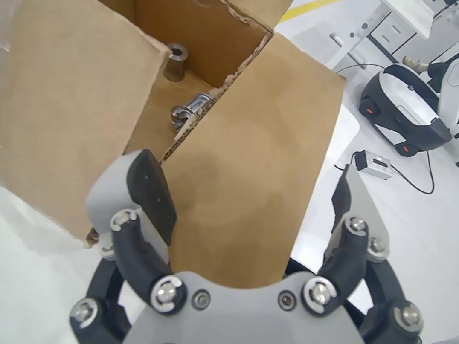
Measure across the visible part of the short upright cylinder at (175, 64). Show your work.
Actual size ~ 6.2 cm
Edge pixels: (172, 81), (179, 44)
Size in the image = sqrt((179 - 172)**2 + (81 - 44)**2) = 38 px
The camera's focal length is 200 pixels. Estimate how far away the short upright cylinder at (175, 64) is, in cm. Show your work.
Depth = focal length * actual size / size in the image = 200 * 6.2 / 38 = 32.6 cm
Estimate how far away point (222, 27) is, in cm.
29.3
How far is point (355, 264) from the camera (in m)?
0.072
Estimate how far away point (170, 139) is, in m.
0.326
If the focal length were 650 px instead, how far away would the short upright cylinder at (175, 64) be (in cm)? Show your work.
Depth = focal length * actual size / size in the image = 650 * 6.2 / 38 = 106.1 cm
